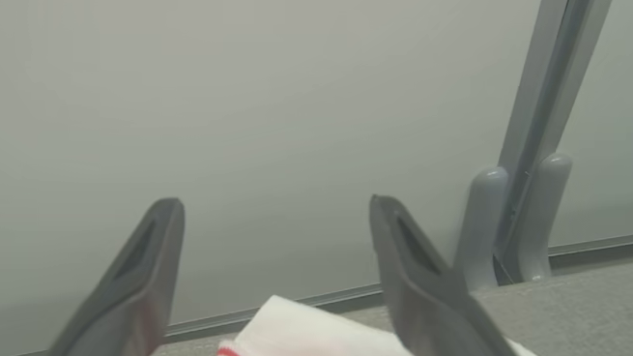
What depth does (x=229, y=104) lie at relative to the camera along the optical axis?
34.7 cm

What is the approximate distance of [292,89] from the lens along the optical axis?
1.143 ft

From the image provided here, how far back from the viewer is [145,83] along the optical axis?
1.062ft

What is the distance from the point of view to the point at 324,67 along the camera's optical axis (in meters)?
0.34

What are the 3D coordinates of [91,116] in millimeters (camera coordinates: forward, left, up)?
(335, 164, 45)

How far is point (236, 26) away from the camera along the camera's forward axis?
0.31 meters

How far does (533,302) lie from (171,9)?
0.877 feet

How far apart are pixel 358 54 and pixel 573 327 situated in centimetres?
22.0

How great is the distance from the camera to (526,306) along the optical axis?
241 mm

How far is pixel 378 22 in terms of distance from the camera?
1.114 ft

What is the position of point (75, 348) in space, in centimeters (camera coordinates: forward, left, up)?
(6.5, 3.4, -2.5)

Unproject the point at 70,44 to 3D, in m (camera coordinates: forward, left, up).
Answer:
(0.299, 0.161, 0.088)

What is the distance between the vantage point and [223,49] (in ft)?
1.05

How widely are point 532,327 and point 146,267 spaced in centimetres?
20.6

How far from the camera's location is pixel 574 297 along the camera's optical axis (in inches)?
9.53
